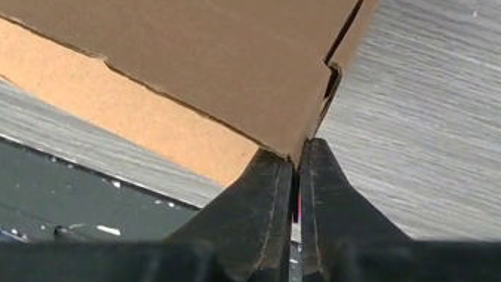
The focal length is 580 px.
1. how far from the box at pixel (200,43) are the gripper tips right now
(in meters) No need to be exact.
0.04 m
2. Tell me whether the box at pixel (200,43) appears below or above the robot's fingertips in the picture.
above
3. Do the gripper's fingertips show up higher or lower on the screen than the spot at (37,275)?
higher
